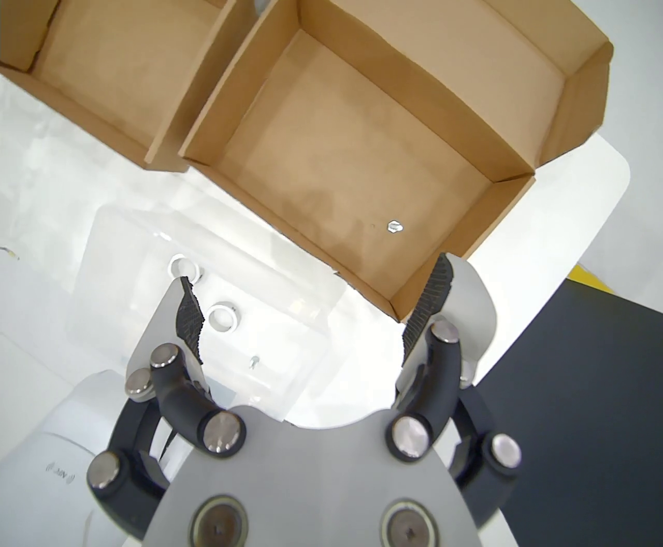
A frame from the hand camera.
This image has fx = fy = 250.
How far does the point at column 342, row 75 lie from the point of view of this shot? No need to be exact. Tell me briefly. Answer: The depth of the point at column 342, row 75 is 29 centimetres.
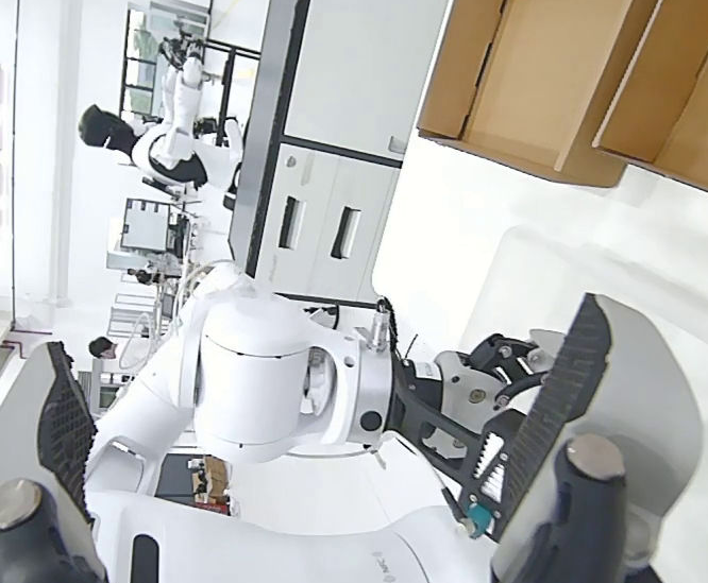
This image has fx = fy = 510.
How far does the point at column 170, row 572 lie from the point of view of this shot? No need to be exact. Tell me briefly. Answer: The depth of the point at column 170, row 572 is 40 centimetres.
